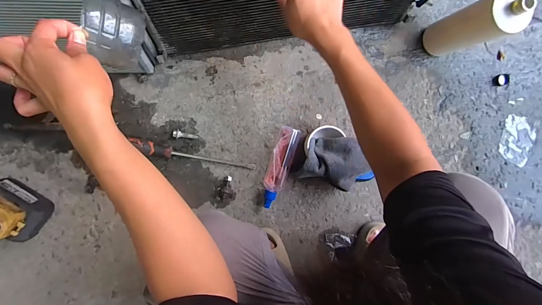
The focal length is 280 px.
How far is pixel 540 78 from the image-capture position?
2.356 feet

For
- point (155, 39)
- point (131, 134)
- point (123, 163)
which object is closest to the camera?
point (123, 163)

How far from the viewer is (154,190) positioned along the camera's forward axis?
0.28 meters

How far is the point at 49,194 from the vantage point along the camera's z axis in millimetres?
614

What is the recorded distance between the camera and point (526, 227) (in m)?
0.75

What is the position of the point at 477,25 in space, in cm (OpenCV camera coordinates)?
(42.0, -26.0, 57.2)

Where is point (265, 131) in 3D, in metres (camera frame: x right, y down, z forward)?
(-0.012, -0.048, 0.658)

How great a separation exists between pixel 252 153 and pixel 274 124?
86mm

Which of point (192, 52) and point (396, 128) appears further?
point (192, 52)

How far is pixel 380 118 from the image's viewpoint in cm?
34.1

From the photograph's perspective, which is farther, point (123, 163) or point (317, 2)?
point (317, 2)

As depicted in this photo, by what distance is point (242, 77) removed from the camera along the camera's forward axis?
2.106ft

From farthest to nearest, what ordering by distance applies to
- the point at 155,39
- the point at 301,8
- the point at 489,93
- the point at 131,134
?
1. the point at 489,93
2. the point at 131,134
3. the point at 155,39
4. the point at 301,8

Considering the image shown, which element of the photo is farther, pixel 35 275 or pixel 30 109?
pixel 35 275

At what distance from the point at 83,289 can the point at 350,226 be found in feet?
2.09

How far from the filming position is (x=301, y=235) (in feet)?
2.25

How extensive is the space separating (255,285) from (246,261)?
0.03m

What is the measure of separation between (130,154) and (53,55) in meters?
0.11

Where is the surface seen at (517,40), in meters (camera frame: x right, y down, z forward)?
(0.609, -0.277, 0.693)

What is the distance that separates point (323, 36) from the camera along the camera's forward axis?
36.4cm

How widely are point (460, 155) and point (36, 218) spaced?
0.96 metres

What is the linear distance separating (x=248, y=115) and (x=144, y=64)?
23.8cm

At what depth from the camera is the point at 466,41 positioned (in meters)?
0.60
